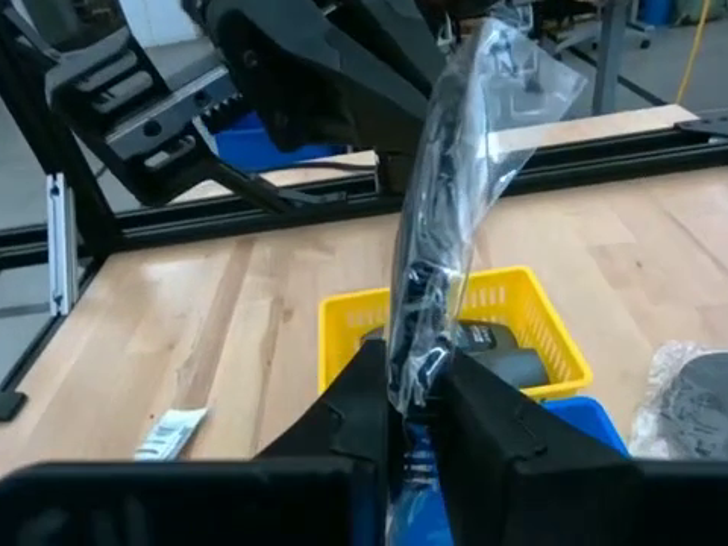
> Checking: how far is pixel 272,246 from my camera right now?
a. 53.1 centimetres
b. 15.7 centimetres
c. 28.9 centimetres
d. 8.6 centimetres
a
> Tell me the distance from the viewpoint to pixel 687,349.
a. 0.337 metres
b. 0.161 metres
a
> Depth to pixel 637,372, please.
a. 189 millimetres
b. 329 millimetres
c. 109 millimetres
b
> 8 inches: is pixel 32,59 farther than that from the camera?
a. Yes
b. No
a
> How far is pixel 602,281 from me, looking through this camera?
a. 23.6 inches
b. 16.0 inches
b
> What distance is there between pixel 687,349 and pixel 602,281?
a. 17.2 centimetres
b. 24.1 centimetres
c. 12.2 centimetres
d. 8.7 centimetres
d
